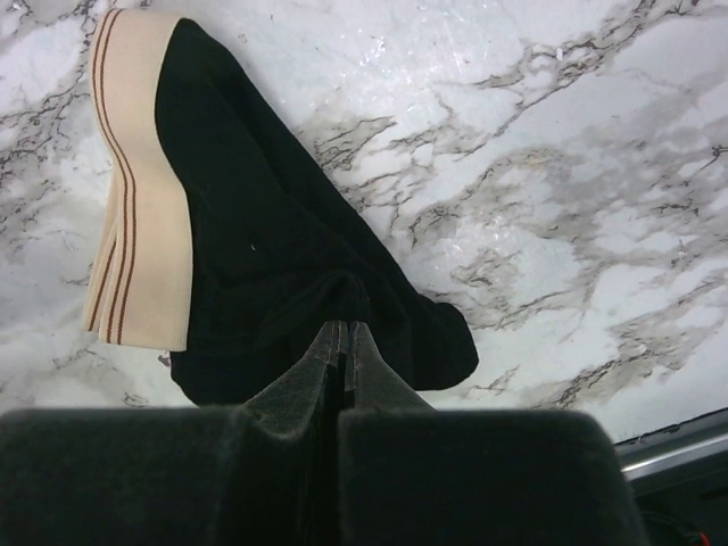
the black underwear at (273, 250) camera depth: 19.5 cm
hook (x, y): not in view
